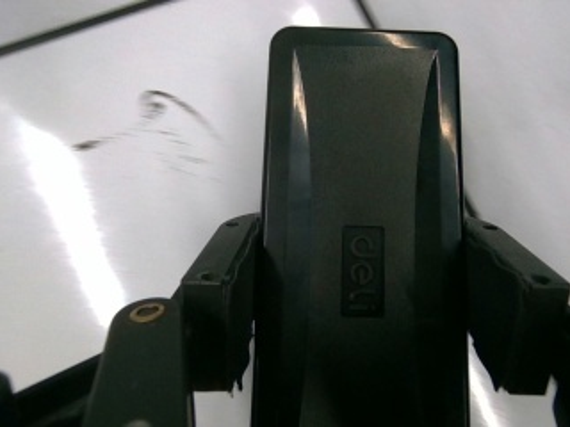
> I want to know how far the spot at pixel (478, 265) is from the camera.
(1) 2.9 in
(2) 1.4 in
1
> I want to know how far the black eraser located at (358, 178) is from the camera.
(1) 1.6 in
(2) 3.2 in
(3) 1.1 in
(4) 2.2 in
2
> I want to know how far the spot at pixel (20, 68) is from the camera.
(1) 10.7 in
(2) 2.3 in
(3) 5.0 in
3
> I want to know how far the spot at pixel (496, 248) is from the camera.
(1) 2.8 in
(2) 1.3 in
1
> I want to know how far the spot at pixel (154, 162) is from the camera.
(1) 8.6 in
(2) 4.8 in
2
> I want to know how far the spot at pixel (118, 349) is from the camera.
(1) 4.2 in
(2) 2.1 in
2
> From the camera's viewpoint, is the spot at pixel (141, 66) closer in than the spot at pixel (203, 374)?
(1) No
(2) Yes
1
